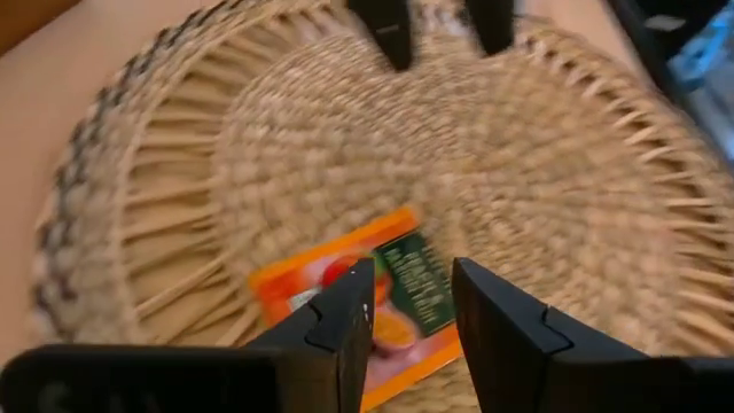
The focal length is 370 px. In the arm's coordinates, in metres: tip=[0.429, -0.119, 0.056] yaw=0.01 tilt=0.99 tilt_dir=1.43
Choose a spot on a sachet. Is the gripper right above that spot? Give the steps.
Sachet: pixel (396, 329)
Going straight down, the gripper lands at: (372, 324)
Offset right in the picture ≈ 0.010 m
Offset up in the picture ≈ -0.001 m
Picture right, in the arm's axes = (cos(yaw), sin(yaw)) = (cos(0.01), sin(0.01)) = (1.000, 0.010)
Picture up, in the arm's axes = (-sin(yaw), cos(yaw)) = (-0.010, 1.000)
Move = offset right × picture right + offset up × picture up = 0.010 × (1.000, 0.010) + (-0.001) × (-0.010, 1.000) = (0.010, -0.001) m
Target = tip + move = (0.429, -0.119) + (0.010, -0.001) = (0.439, -0.120) m
Length of the move = √(0.010² + (-0.001)²) = 0.010 m
Lined up (within 0.02 m)? 0.010 < 0.02, so yes
